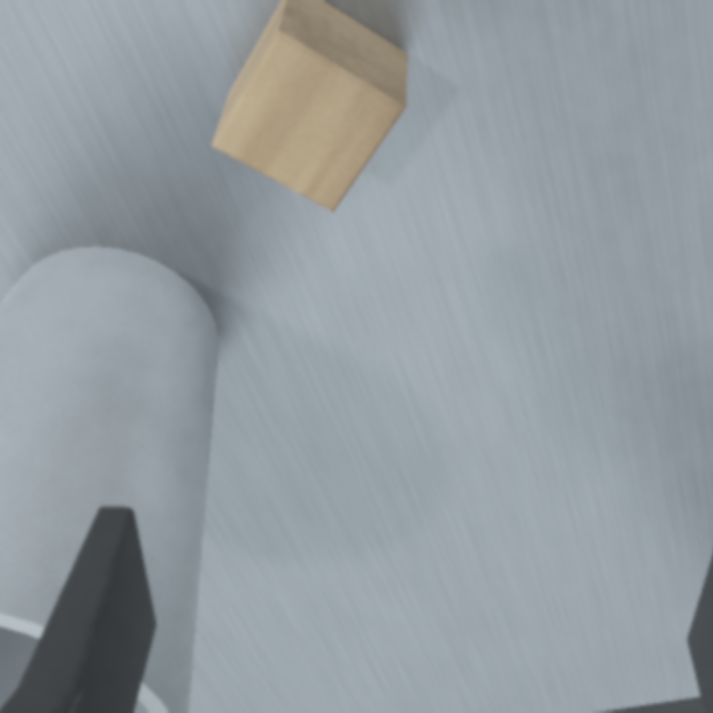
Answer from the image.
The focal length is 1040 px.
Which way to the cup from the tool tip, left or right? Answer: Left.
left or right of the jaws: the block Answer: Left.
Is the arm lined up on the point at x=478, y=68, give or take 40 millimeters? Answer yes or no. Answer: Yes.
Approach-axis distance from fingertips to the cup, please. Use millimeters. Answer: ~36 millimeters.
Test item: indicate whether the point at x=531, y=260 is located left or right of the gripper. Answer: Right.
